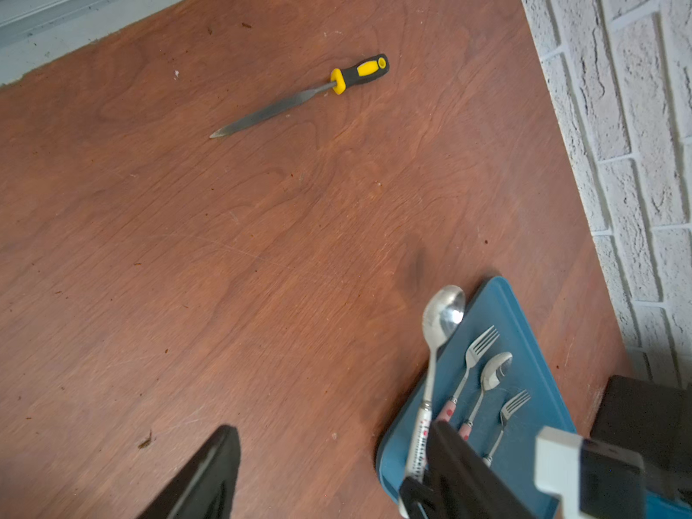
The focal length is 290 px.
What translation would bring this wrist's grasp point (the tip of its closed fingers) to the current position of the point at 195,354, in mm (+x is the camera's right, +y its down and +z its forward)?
(-102, 10, 105)

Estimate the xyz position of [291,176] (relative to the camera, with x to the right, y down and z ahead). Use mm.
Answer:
(-45, -63, 236)

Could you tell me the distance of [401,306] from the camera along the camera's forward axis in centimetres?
30.3

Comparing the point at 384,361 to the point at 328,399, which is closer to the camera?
the point at 328,399

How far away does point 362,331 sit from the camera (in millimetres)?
275

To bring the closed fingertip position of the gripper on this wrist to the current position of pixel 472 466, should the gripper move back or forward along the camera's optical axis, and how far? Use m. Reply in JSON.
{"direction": "back", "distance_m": 0.023}

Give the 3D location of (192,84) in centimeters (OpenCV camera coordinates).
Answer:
(-10.5, -11.2, 19.8)

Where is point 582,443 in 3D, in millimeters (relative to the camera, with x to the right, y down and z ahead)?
(161, 118, 201)

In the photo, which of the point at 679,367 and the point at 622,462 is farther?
the point at 679,367

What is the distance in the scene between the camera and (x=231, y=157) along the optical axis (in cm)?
21.1

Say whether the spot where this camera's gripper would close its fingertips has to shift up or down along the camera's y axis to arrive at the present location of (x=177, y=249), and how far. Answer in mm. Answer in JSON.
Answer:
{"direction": "up", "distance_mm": 58}

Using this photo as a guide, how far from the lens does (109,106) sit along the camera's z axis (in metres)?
0.17

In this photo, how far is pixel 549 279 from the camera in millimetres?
479

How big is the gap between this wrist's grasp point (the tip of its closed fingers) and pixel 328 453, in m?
0.20

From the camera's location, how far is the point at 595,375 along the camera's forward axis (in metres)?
0.59

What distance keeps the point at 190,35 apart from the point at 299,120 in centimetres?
8.8

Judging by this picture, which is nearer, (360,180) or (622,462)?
(622,462)

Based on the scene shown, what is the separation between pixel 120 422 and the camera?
176mm

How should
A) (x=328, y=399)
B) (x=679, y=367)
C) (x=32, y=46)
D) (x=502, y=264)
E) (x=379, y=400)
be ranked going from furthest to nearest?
(x=679, y=367) > (x=502, y=264) > (x=379, y=400) > (x=328, y=399) > (x=32, y=46)

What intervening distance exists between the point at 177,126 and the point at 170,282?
98 mm

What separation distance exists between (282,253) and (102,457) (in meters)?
0.17

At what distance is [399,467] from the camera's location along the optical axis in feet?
0.98

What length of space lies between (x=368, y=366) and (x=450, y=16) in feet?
1.23

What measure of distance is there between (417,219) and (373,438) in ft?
0.70

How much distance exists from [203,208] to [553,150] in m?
0.52

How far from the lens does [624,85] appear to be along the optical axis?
0.43 m

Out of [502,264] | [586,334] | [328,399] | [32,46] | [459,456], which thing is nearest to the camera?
[459,456]
